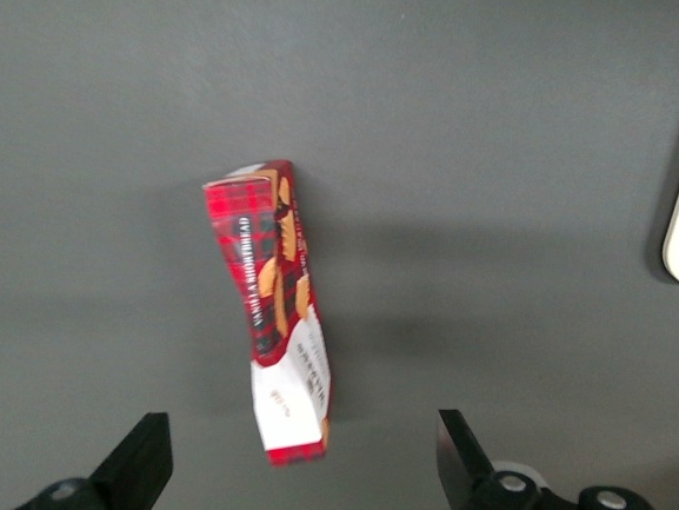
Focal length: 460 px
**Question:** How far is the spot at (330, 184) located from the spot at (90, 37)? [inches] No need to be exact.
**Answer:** Roughly 8 inches.

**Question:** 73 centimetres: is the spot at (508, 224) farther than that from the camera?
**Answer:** no

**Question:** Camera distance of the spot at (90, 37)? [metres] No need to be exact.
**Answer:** Estimated at 0.34 metres.

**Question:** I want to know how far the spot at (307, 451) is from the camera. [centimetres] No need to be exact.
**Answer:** Roughly 32 centimetres.

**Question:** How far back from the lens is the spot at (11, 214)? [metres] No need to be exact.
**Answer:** Close to 0.37 metres.

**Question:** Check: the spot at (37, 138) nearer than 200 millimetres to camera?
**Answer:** no

